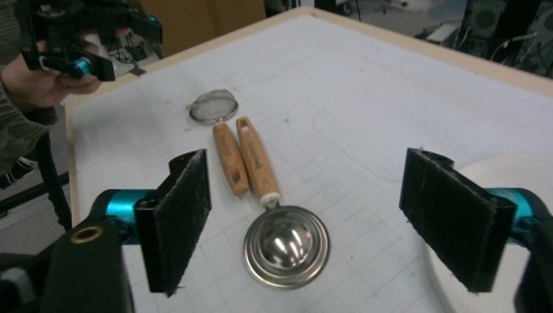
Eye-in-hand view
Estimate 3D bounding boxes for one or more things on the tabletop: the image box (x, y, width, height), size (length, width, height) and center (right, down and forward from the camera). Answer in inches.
- metal ladle with wooden handle: [236, 117, 94, 173]; [7.8, 2.7, 1.0]; [-0.8, 1.2, 10.9] in

